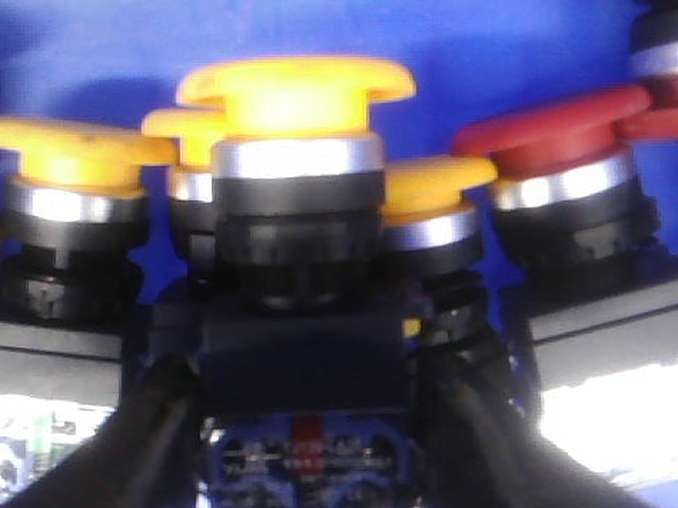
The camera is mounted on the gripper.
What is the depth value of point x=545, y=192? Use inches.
I'd estimate 5.3in.
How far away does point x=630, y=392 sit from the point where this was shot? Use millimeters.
I'd estimate 140mm.
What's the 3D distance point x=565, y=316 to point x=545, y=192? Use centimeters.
They're about 2.5cm apart.
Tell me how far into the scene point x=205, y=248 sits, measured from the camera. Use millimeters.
Depth: 137mm.
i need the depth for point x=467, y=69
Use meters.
It's 0.159m away.
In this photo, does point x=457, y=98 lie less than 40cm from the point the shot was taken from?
Yes
